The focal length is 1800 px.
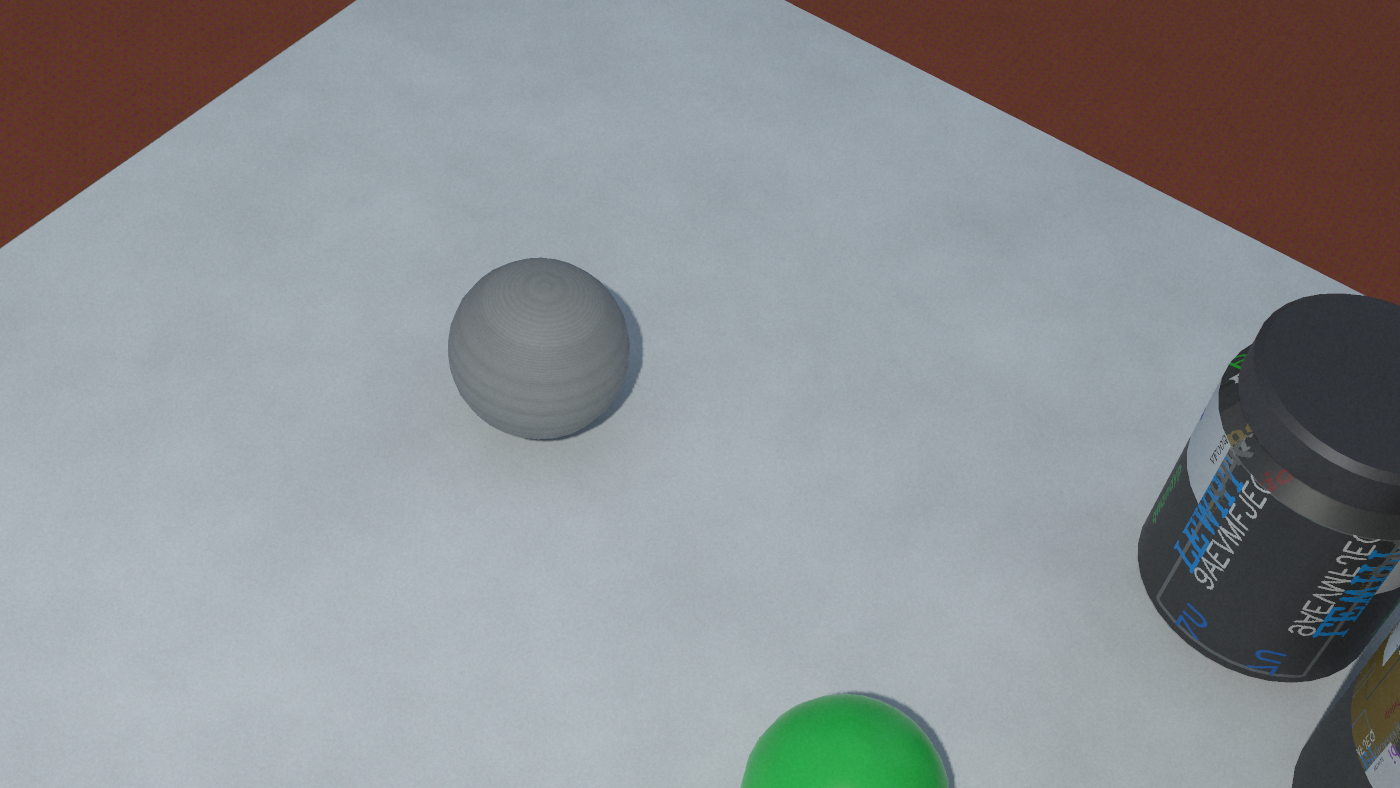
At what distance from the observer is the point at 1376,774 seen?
439mm

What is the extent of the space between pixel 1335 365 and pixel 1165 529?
0.07 m

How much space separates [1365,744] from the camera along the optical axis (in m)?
0.44

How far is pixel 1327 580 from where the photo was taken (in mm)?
463

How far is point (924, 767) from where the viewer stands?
1.385 ft

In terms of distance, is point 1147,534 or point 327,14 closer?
point 1147,534

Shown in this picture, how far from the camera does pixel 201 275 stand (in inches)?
21.81

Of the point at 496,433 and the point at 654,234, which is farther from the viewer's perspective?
the point at 654,234

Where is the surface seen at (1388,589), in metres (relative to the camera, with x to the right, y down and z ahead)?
(0.180, 0.051, 0.469)

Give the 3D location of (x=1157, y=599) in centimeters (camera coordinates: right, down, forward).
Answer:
(12.9, 5.8, 50.9)

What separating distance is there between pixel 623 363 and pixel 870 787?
0.15 meters

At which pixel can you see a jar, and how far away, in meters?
[1288,497], 0.452 meters

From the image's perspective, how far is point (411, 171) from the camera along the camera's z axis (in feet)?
1.95

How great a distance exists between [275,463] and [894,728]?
0.20m

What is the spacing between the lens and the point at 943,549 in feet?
1.71

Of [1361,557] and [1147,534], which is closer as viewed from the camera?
[1361,557]

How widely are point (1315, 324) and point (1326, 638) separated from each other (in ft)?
0.28

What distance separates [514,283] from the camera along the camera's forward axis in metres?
0.50
